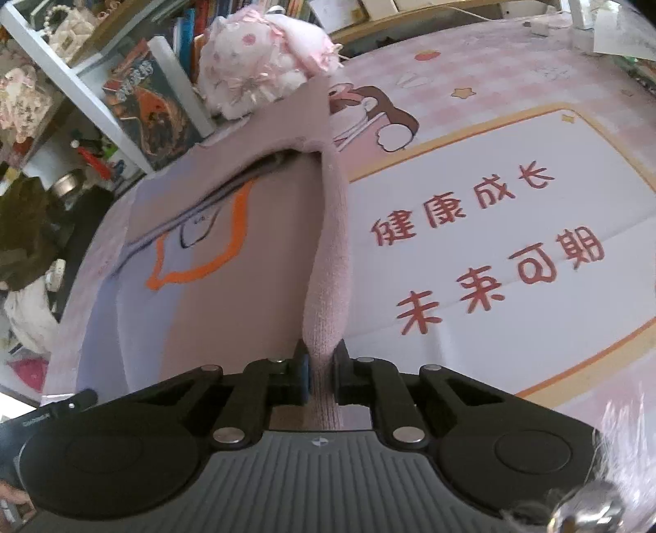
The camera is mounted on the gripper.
Query: What's the range from the camera to point (147, 106)?
A) 23.6 centimeters
B) 43.4 centimeters
C) 7.0 centimeters
D) 12.9 centimeters
Result: B
Query: What's the range from the camera to point (508, 361)?
A) 22.0 centimeters
B) 39.2 centimeters
C) 12.3 centimeters
Result: C
Query: What's the range from the camera to point (80, 120)?
A) 263.4 centimeters
B) 133.3 centimeters
C) 67.4 centimeters
D) 34.1 centimeters
Result: C
Query: What's the range from the camera to point (130, 352)?
A) 34.5 centimeters
B) 23.1 centimeters
Result: B
Query: What's the range from the camera to point (356, 186)?
A) 23.6 centimeters
B) 7.7 centimeters
C) 16.2 centimeters
D) 11.2 centimeters
Result: A
